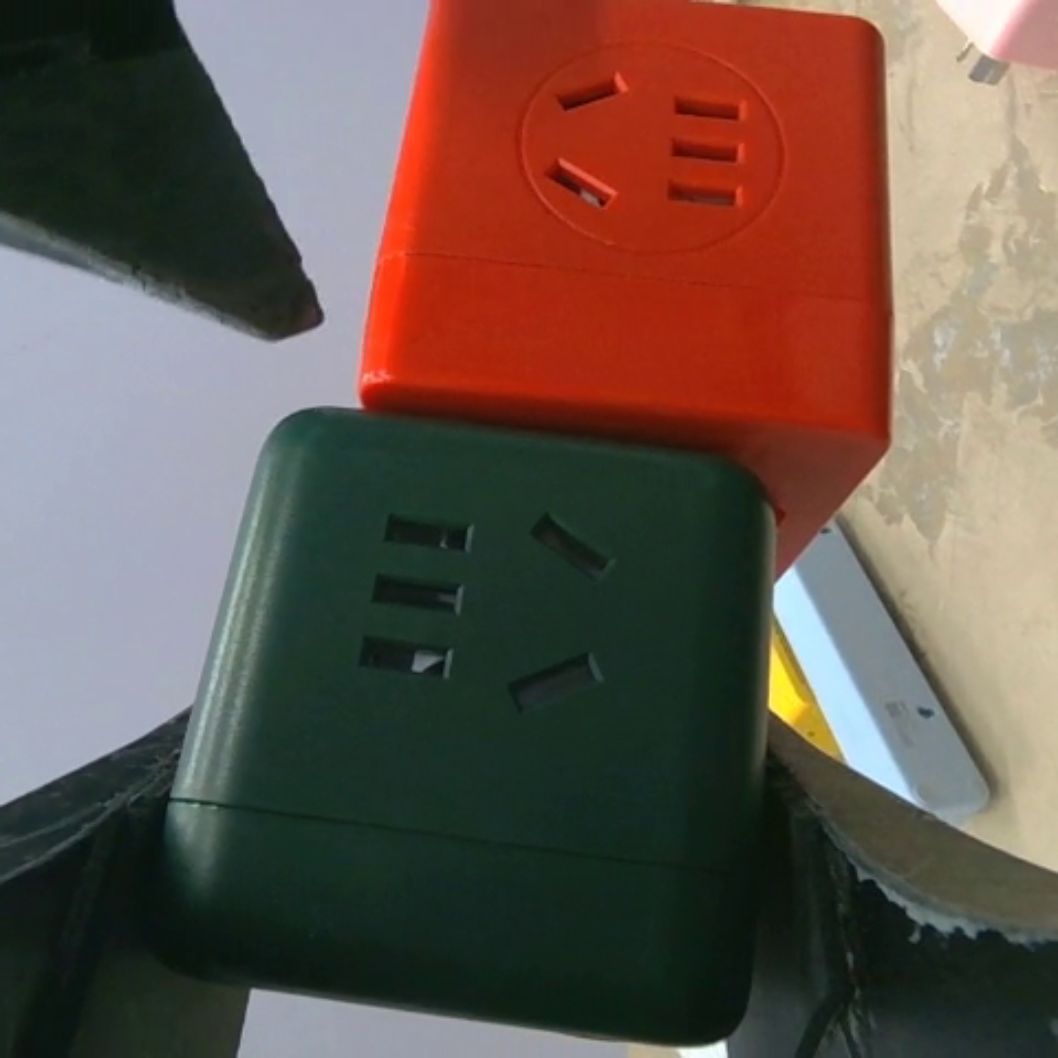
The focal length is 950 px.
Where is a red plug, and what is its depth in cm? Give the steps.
Position in the image: (635, 270)
Edge pixels: (382, 244), (888, 300)
Span in pixels = sqrt((888 - 382)^2 + (300 - 244)^2) = 509 px
Real span: about 5.5 cm
Distance from the camera = focal length * real span / span in pixels = 950 * 5.5 / 509 = 10.3 cm
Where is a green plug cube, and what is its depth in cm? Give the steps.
Position in the image: (468, 805)
Edge pixels: (202, 688), (762, 758)
Span in pixels = sqrt((762 - 202)^2 + (758 - 688)^2) = 564 px
Real span: about 5.2 cm
Distance from the camera = focal length * real span / span in pixels = 950 * 5.2 / 564 = 8.8 cm
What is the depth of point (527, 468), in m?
0.09
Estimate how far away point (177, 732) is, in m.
0.11
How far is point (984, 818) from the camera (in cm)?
41.2
